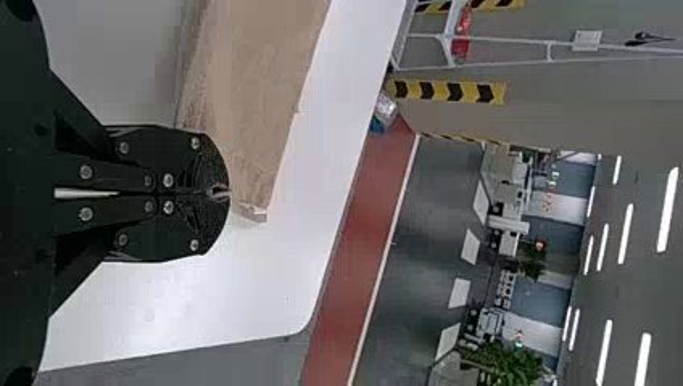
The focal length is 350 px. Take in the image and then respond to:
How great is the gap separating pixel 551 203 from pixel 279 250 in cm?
1413.0

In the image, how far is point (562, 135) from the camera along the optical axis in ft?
7.652

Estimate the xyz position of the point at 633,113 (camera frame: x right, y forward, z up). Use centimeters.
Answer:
(155.2, 187.3, 42.4)

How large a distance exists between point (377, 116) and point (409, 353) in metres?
3.475

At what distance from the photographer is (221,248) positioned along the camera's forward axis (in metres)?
0.427

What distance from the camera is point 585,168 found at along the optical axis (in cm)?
1226.9

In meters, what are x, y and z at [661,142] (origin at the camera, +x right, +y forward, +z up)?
(1.873, 2.065, 0.294)

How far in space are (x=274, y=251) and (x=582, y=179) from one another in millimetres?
14440

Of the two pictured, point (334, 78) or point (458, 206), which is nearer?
point (334, 78)

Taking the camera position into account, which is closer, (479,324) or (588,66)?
(588,66)

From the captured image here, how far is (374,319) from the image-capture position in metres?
3.225

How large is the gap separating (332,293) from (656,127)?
7.145ft

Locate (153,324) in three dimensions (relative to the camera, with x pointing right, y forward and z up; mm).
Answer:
(-205, 369, -141)

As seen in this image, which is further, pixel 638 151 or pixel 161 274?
pixel 638 151

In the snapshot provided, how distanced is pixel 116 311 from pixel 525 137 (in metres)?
2.722

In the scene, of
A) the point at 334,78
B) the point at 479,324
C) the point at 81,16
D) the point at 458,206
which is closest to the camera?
the point at 81,16

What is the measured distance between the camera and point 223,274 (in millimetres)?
437

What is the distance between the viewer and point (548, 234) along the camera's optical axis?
12.394 meters

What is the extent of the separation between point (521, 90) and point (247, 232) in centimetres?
206.9

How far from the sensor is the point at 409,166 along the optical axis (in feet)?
10.714

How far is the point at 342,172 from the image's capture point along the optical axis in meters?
0.625

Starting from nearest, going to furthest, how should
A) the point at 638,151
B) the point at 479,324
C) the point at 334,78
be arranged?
1. the point at 334,78
2. the point at 638,151
3. the point at 479,324

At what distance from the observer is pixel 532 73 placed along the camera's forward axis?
2.021 metres
